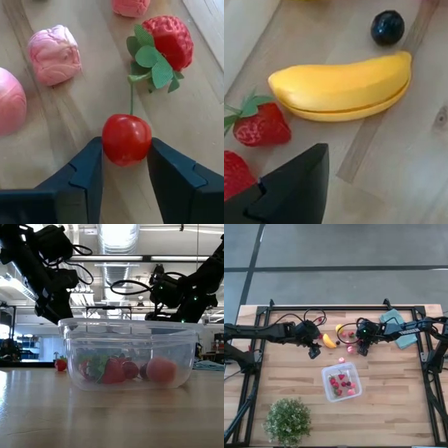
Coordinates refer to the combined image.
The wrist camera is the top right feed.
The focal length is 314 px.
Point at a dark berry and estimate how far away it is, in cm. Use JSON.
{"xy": [386, 27], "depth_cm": 21.5}
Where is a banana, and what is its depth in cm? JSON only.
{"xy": [342, 87], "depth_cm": 18.9}
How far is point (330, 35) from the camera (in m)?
0.231
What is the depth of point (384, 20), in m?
0.215
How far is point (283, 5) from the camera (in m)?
0.237
